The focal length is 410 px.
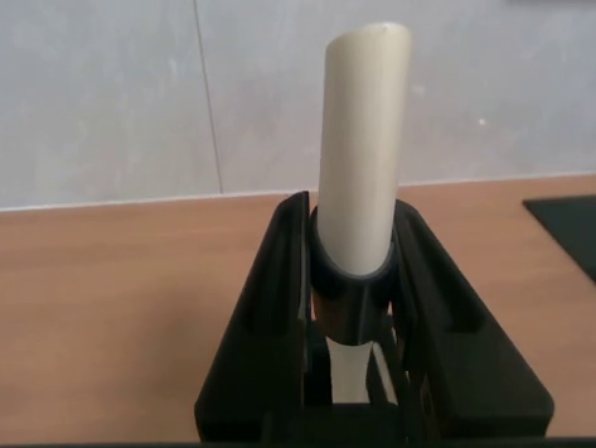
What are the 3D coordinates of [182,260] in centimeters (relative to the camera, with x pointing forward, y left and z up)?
(54.0, 15.0, -4.7)

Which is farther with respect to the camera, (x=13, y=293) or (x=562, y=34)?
(x=562, y=34)

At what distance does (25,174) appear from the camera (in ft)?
2.06

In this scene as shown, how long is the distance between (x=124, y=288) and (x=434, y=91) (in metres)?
0.51

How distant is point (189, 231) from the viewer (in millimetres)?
584

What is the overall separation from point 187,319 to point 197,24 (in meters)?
0.37

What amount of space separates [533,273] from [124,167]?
611 millimetres

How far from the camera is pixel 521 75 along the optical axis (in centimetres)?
62.1

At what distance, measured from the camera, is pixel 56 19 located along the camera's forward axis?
51.1cm

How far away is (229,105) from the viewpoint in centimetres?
60.3

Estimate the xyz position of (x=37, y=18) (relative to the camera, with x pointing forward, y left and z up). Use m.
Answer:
(0.508, 0.312, 0.246)

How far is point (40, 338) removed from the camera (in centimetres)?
44.1

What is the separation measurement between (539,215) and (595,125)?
22.1 cm

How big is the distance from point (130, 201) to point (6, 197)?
0.597 ft

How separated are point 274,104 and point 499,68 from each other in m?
0.34

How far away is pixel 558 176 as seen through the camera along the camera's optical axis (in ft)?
2.44

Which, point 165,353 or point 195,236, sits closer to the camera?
point 165,353

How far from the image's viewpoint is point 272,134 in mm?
639

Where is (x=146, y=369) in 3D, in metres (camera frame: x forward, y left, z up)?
(0.416, 0.151, -0.145)

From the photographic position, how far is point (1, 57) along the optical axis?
530mm
